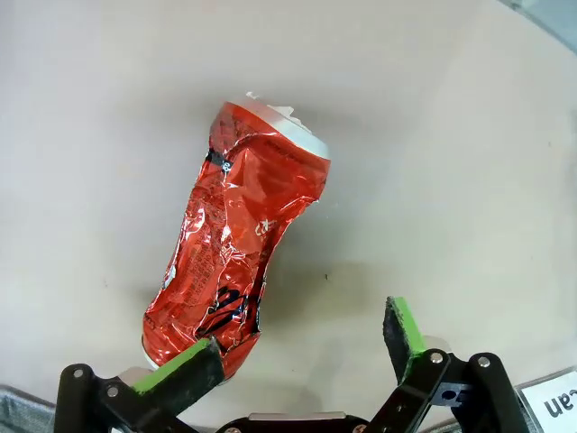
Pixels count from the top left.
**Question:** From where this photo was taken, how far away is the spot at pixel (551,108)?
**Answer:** It's about 17.9 centimeters away.

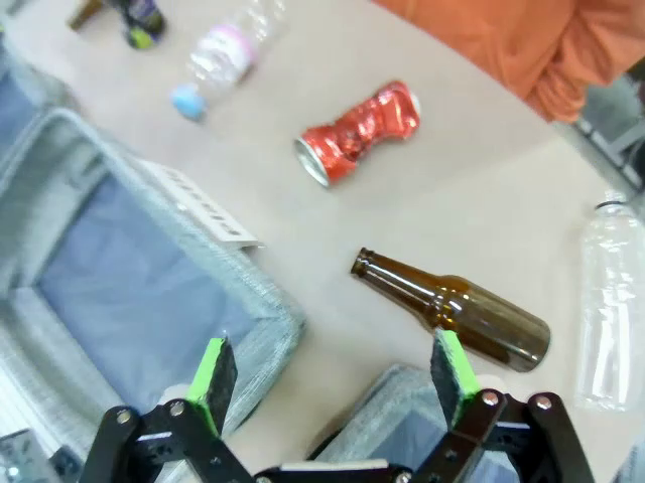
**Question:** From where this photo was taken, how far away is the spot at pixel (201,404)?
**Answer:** It's about 10.1 centimeters away.

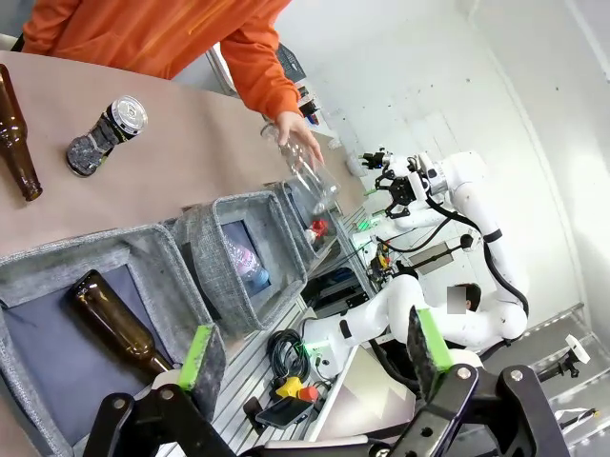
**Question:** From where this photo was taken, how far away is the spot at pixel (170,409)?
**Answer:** It's about 8.5 centimeters away.

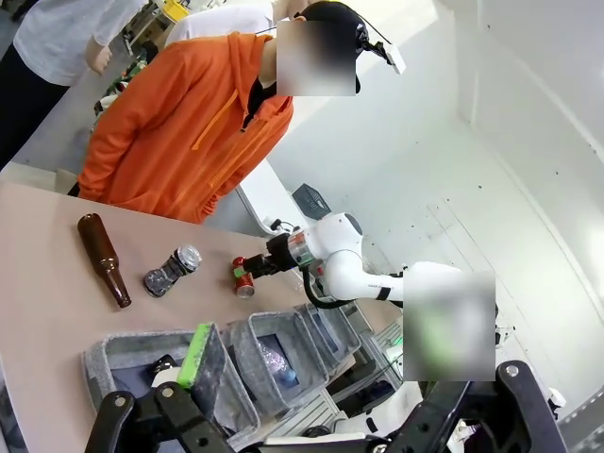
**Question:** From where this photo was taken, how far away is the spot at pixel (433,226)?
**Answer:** It's about 338.9 centimeters away.

